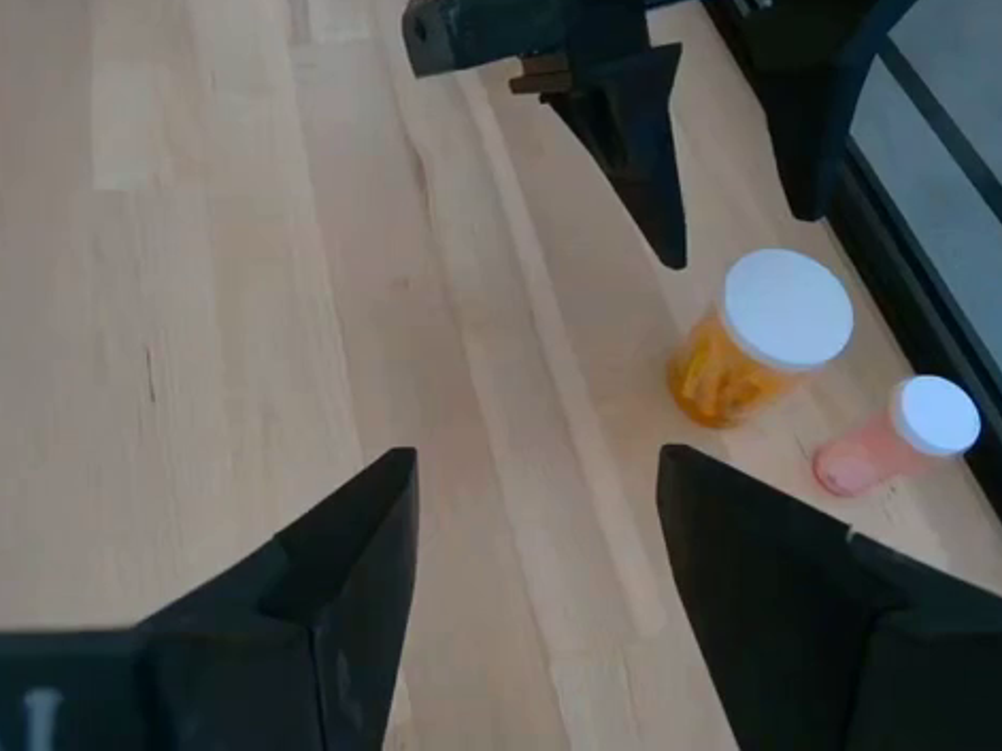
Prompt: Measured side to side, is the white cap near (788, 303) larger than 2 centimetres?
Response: yes

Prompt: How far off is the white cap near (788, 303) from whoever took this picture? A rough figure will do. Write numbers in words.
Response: twenty-three centimetres

